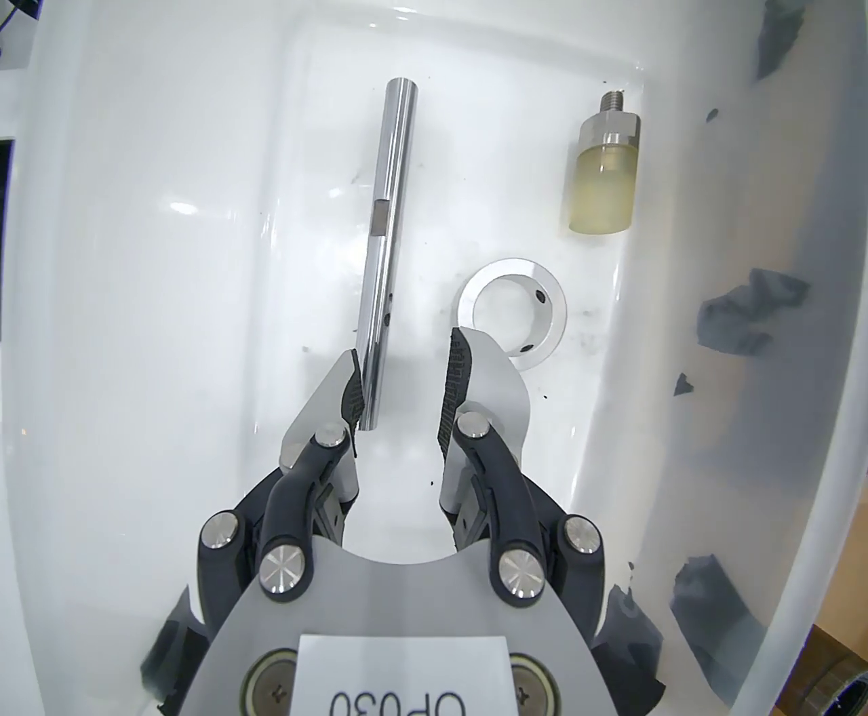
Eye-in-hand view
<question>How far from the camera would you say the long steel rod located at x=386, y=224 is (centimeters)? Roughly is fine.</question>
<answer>about 14 cm</answer>
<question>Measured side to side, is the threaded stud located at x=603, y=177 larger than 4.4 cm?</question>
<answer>no</answer>
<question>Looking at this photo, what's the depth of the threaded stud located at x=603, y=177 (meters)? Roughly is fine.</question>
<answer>about 0.14 m</answer>
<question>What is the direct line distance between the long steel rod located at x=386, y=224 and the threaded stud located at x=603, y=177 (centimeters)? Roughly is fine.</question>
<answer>about 10 cm</answer>
